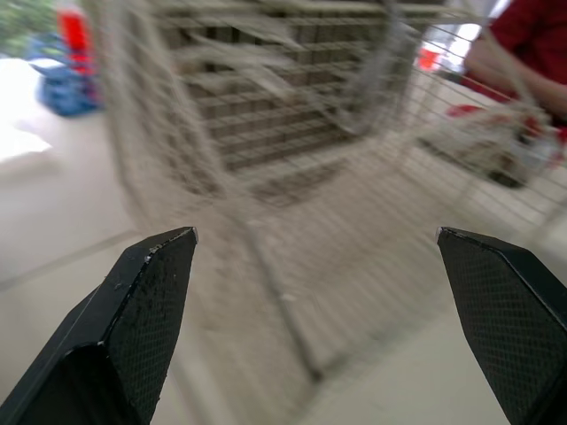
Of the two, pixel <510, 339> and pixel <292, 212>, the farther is pixel <292, 212>.
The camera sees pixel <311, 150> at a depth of 24.2 cm.
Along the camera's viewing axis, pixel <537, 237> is 35.4 cm out.
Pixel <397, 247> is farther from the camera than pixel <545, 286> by 24.5 cm.
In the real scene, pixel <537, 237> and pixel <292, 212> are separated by 25.5 cm, point to point.
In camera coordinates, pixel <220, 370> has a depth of 20.5 cm.
